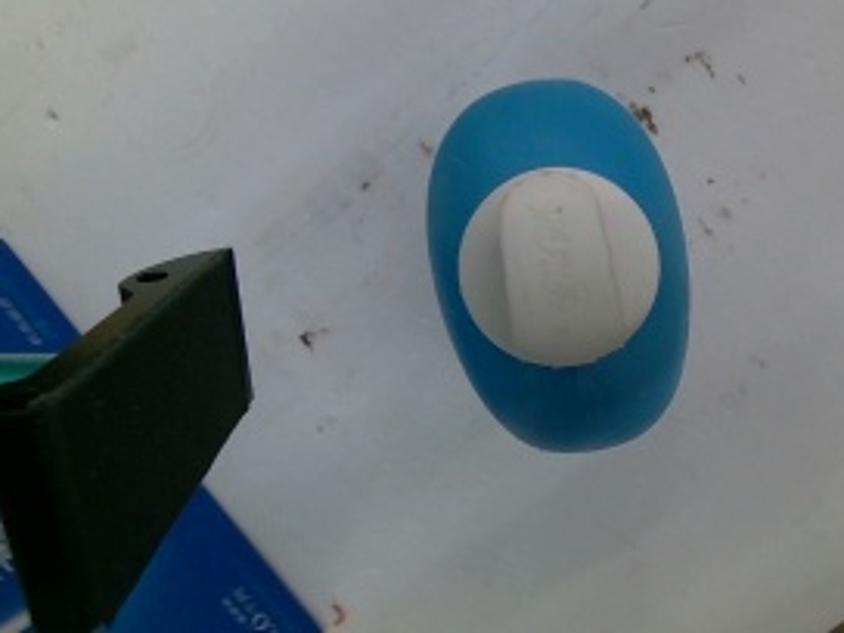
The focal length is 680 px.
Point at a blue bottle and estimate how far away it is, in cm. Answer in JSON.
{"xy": [556, 240], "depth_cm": 9.8}
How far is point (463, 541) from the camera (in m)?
0.316
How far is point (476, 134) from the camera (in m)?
0.135
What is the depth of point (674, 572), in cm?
31.1
